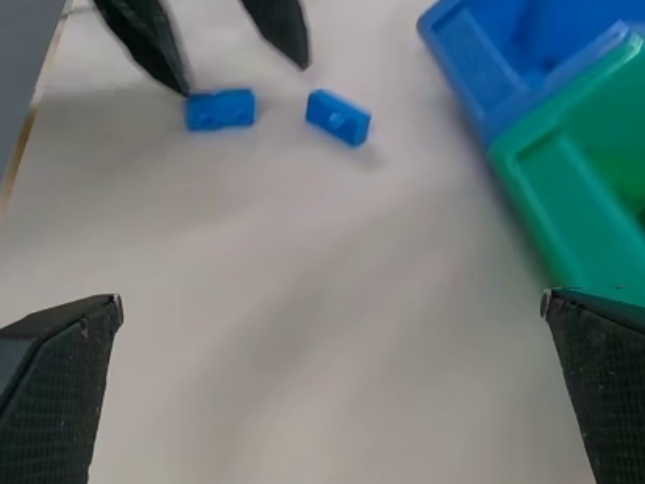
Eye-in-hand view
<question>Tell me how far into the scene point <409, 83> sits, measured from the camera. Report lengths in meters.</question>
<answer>0.340</answer>
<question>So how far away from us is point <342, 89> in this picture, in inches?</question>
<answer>12.7</answer>
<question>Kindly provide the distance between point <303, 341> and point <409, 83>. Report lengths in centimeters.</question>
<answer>19.1</answer>
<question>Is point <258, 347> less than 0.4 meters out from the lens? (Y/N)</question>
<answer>Y</answer>
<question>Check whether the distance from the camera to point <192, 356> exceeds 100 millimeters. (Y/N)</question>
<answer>Y</answer>
